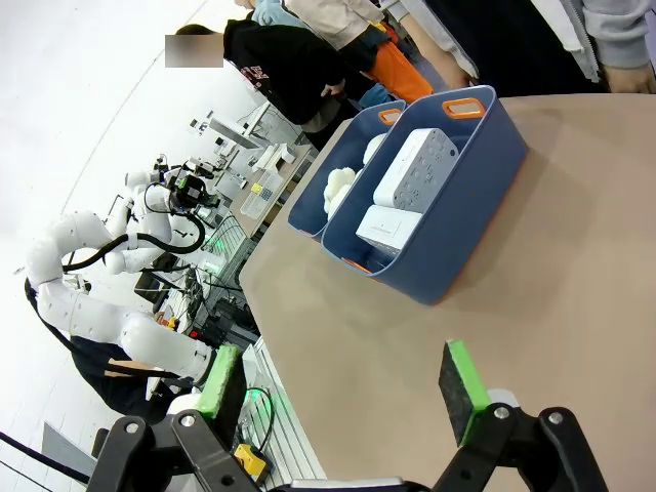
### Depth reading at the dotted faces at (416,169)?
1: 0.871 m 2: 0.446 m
2

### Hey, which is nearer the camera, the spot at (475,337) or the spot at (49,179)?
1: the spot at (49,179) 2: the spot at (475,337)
2

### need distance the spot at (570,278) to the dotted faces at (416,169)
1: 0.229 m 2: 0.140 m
1

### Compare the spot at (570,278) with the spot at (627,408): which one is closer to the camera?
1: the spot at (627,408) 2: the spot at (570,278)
1

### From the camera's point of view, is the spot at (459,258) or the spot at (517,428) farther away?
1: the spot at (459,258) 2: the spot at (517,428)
1

